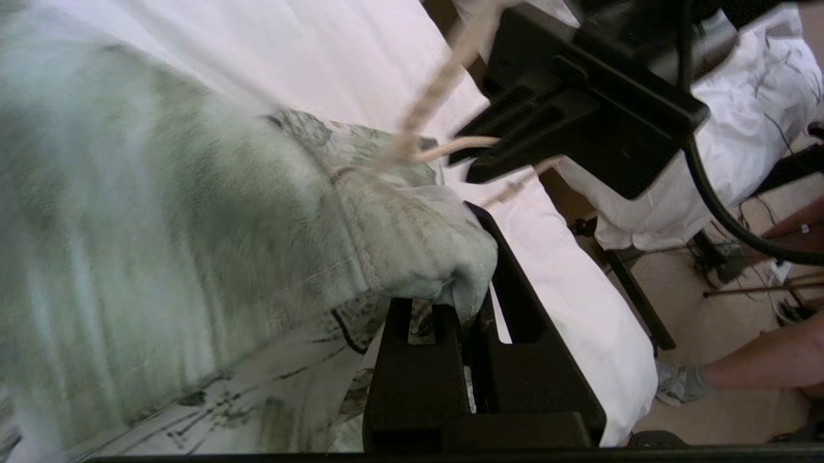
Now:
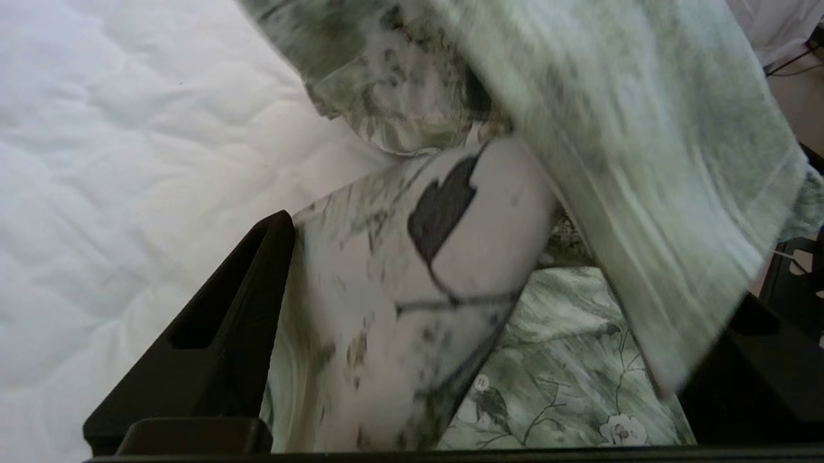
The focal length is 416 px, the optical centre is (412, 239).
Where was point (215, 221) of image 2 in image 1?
out of view
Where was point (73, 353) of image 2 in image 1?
out of view
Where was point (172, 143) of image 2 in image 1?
out of view
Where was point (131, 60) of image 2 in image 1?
out of view
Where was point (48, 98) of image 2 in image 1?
out of view
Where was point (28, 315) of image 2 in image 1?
out of view
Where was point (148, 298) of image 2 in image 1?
out of view
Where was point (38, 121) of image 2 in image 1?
out of view
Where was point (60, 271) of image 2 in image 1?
out of view
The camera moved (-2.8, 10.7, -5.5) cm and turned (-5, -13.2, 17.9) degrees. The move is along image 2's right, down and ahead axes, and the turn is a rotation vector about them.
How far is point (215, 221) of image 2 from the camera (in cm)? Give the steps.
Same point in image 1: out of view, so can't triangulate
Estimated depth ≈ 36.1 cm
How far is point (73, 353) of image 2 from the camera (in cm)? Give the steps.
Same point in image 1: out of view, so can't triangulate
Estimated depth ≈ 30.1 cm
